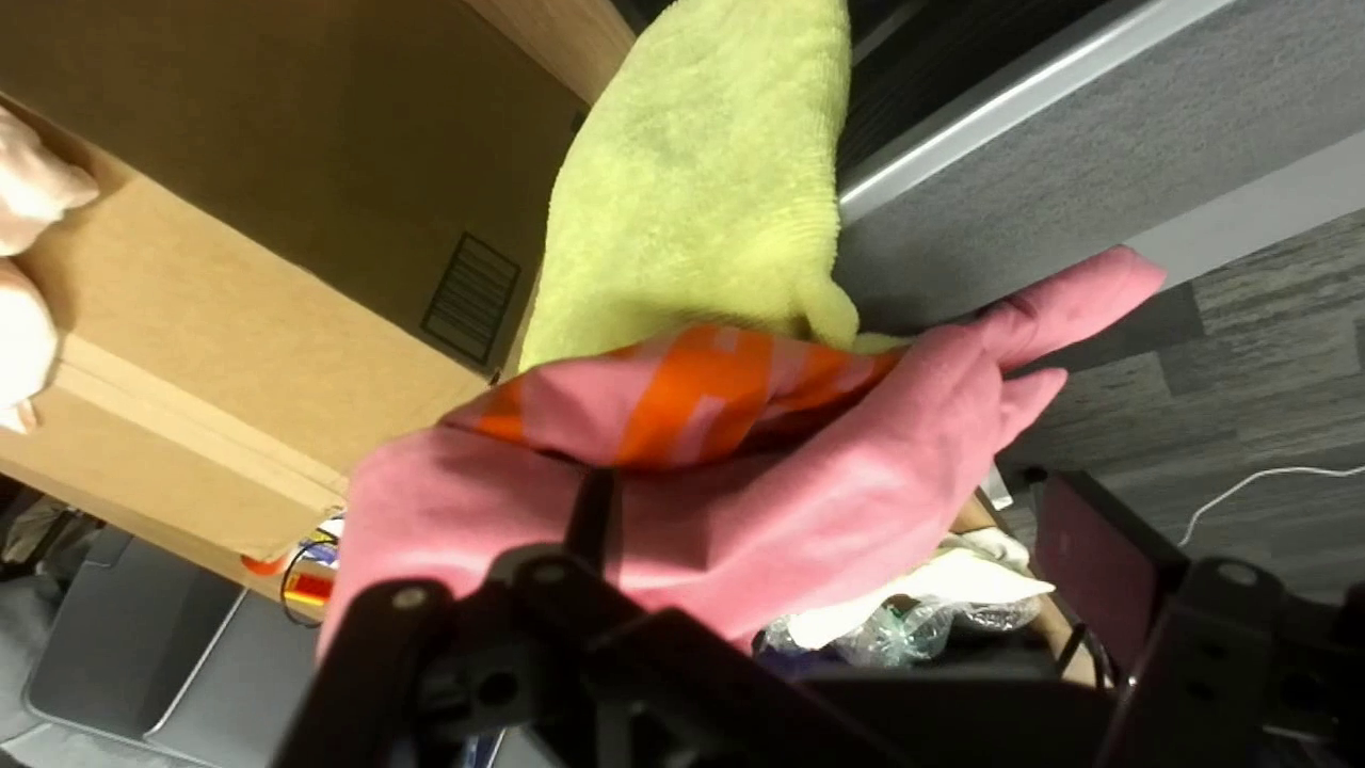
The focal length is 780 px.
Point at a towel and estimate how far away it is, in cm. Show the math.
Position in the image: (822, 446)
Opposite edges: (717, 327), (771, 619)
Span in pixels = sqrt((771 - 717)^2 + (619 - 327)^2) = 297 px
True span: about 7.4 cm
Distance = focal length * true span / span in pixels = 780 * 7.4 / 297 = 19.4 cm
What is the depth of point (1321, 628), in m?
0.111
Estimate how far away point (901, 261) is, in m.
0.204
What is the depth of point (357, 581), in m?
0.174
